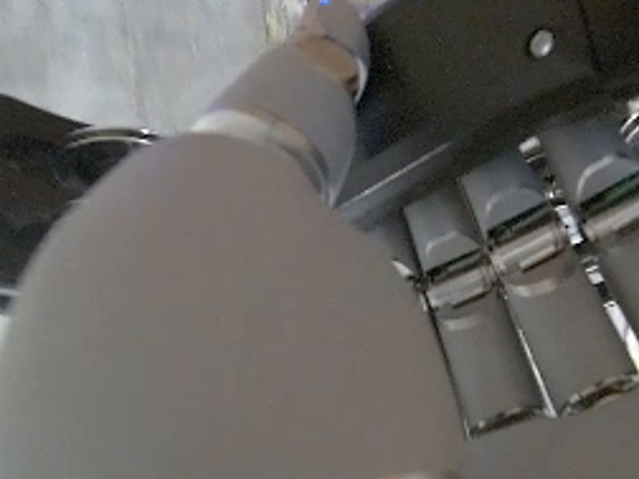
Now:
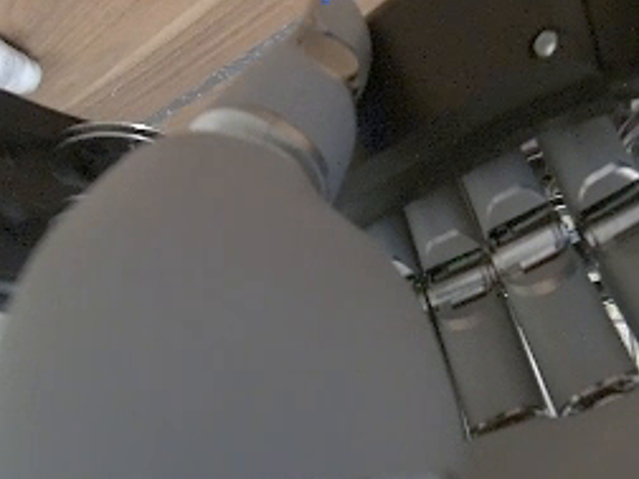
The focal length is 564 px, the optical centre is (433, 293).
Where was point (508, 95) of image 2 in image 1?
moved
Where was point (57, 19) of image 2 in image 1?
out of view
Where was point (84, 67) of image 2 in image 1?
out of view
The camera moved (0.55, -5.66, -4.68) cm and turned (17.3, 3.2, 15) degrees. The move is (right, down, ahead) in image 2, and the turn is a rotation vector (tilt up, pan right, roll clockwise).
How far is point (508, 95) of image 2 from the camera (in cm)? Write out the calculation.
Match in image 1: it moved, so can't triangulate
Estimated depth ≈ 10.5 cm
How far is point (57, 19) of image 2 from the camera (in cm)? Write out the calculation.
Match in image 1: out of view, so can't triangulate
Estimated depth ≈ 38.2 cm
